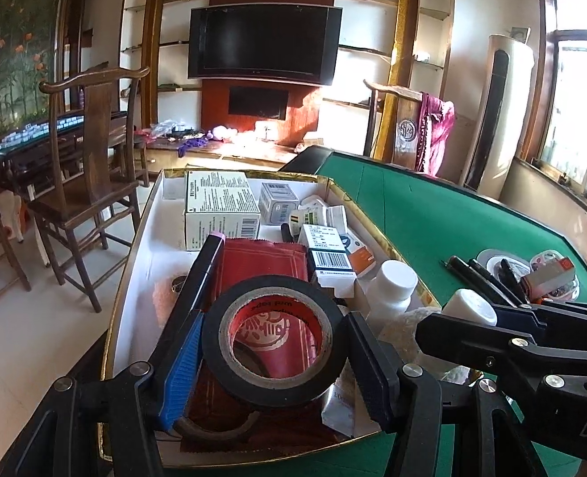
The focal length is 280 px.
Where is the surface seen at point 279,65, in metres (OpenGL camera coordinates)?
(-0.085, 1.363, -1.857)

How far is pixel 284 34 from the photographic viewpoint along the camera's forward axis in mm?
1702

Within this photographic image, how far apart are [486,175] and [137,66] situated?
125.99 inches

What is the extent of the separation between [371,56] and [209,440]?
2367mm

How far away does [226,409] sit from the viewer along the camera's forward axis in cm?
12.4

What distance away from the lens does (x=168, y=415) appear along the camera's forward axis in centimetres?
6.1

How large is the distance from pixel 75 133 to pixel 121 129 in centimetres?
35.3

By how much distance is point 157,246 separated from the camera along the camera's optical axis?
0.801 ft

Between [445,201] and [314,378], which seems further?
[445,201]

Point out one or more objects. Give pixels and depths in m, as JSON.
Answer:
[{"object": "red booklet", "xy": [264, 259], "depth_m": 0.202}, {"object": "white bottle", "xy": [392, 285], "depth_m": 0.176}, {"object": "gold-rimmed white box", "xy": [135, 267], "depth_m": 0.179}, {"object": "black tape roll", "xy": [242, 388], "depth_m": 0.088}]

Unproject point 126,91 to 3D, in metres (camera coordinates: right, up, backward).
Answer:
(-1.642, 1.524, -2.118)

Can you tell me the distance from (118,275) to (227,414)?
4.633 ft

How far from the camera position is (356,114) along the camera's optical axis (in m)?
2.053

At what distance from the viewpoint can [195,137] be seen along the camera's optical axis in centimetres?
223.1

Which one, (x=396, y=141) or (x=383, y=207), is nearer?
(x=383, y=207)

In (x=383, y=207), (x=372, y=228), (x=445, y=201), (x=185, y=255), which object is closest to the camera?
(x=185, y=255)

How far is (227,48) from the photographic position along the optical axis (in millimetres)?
1833

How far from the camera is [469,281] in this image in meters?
0.295
